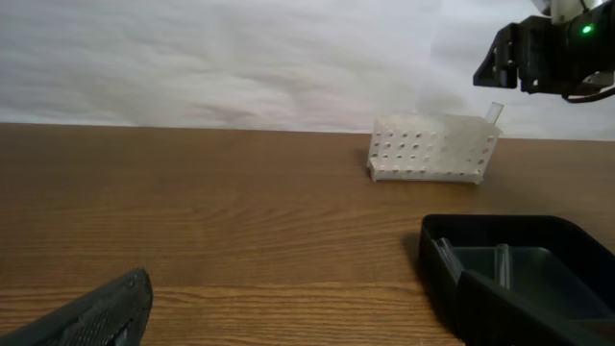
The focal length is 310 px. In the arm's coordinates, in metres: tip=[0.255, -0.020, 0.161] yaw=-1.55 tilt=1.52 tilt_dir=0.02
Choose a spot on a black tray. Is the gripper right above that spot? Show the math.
Black tray: pixel (520, 270)
Going straight down, the gripper lands: below the picture
Gap right in the picture ≈ 0.247 m
Gap up in the picture ≈ 0.186 m
Picture right, in the arm's axes = (cos(yaw), sin(yaw)) = (cos(-1.55), sin(-1.55)) = (0.021, -1.000)
Picture up, in the arm's axes = (-sin(yaw), cos(yaw)) = (1.000, 0.021)
Move = gap right × picture right + gap up × picture up = 0.247 × (0.021, -1.000) + 0.186 × (1.000, 0.021) = (0.191, -0.243) m
Target = tip + move = (0.255, -0.020) + (0.191, -0.243) = (0.446, -0.263) m
Distance to move = √(0.191² + (-0.243)²) = 0.309 m
Lined up (within 0.02 m)? 0.309 ≥ 0.02, so no
